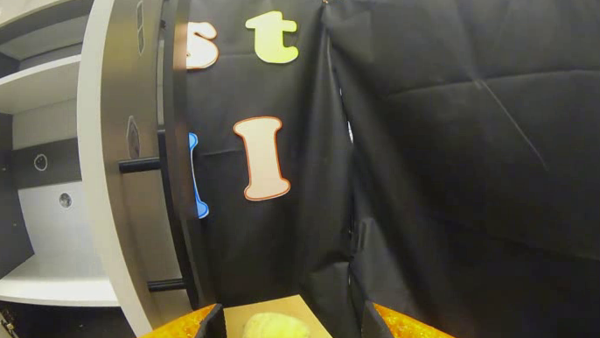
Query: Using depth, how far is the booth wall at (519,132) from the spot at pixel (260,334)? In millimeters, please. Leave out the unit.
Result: 781
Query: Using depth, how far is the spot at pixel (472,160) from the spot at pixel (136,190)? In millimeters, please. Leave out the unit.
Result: 627
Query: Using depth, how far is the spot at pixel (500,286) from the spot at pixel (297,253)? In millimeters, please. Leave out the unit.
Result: 744
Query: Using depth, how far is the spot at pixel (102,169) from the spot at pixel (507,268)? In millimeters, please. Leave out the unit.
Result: 715
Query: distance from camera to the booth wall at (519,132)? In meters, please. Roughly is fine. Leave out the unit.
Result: 0.43
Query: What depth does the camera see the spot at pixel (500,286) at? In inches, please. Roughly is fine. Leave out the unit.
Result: 19
